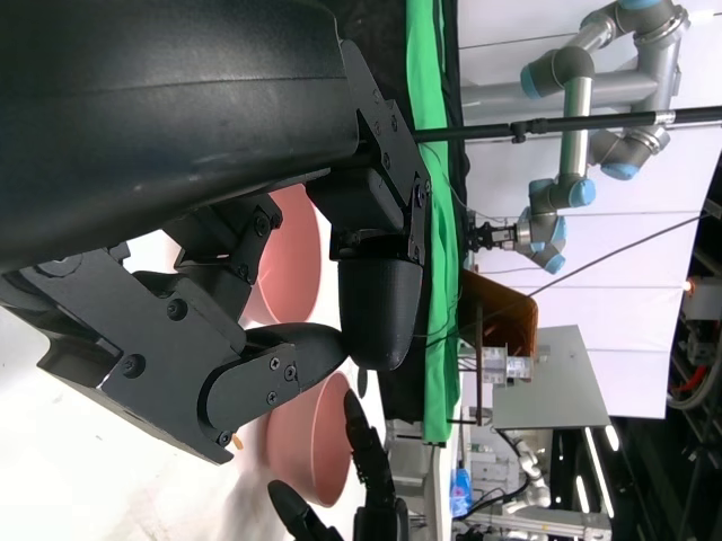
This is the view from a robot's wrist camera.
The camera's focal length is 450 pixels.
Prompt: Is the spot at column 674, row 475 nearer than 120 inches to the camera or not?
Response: No

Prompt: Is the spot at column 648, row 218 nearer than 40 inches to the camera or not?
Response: No

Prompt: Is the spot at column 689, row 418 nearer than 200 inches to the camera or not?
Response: Yes

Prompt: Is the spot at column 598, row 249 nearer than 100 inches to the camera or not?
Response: Yes

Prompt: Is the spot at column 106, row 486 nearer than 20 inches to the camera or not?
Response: Yes

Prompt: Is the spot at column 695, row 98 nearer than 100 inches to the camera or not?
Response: Yes

